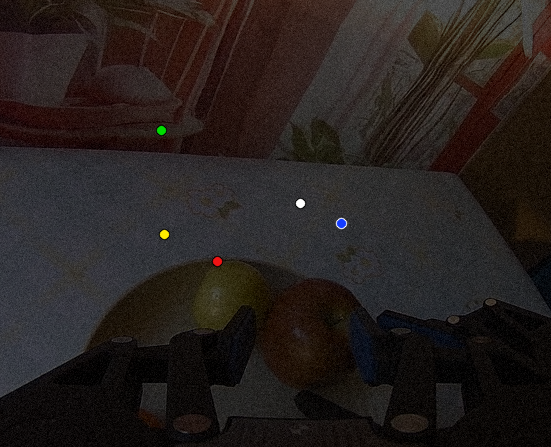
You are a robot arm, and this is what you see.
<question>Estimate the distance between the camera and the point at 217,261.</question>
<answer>228mm</answer>
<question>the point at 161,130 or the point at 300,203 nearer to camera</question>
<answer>the point at 300,203</answer>
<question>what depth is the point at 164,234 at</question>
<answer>262mm</answer>
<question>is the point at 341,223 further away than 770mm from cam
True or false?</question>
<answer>false</answer>
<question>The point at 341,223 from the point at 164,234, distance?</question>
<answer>163mm</answer>
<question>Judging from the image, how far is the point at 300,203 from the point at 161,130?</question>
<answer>187mm</answer>
